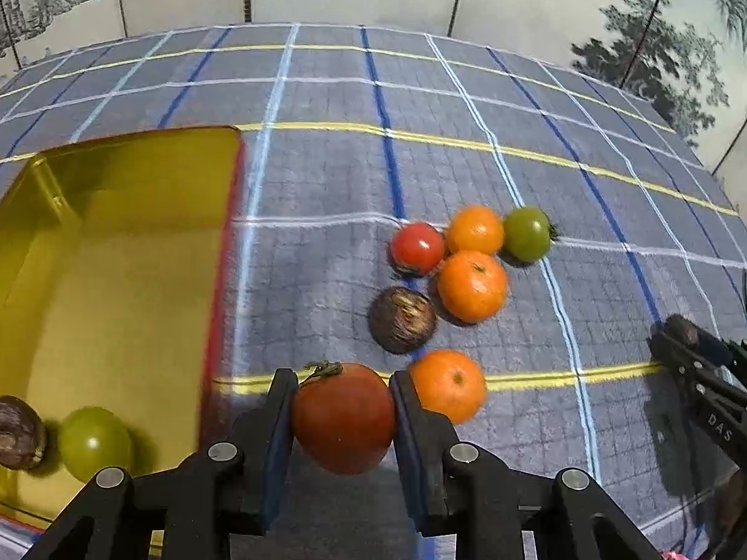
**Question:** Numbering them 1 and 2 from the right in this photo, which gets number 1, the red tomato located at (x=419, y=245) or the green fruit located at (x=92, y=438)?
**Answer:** the red tomato

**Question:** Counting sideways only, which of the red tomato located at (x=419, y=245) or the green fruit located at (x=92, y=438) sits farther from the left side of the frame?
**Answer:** the red tomato

